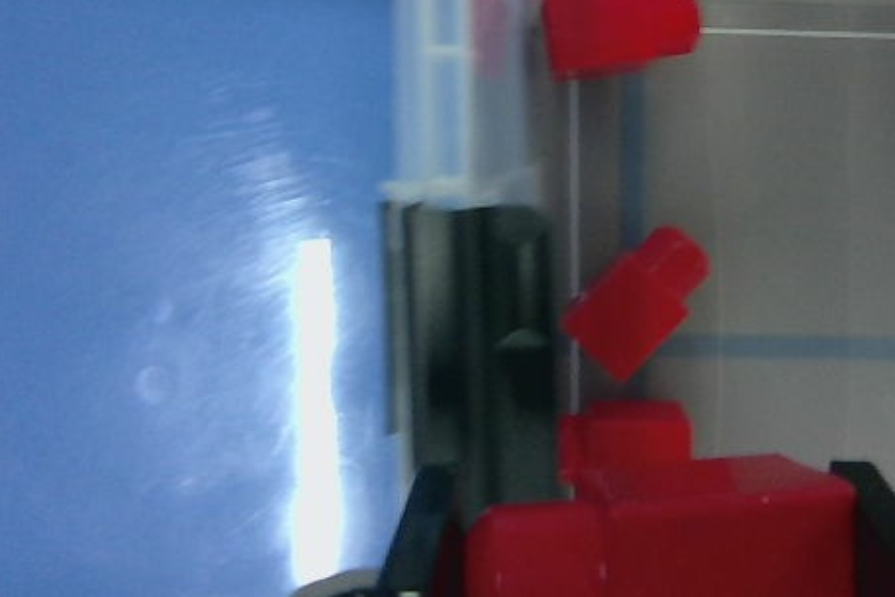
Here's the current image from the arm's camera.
Grasp planning: width of the red block at pixel [631, 310]? Roughly is fine.

30 mm

How big is the red block at pixel [631, 310] along its longest side? Roughly is fine.

54 mm

So how far away from us is the red block at pixel [631, 310] in this picture? Roughly is fine.

313 mm

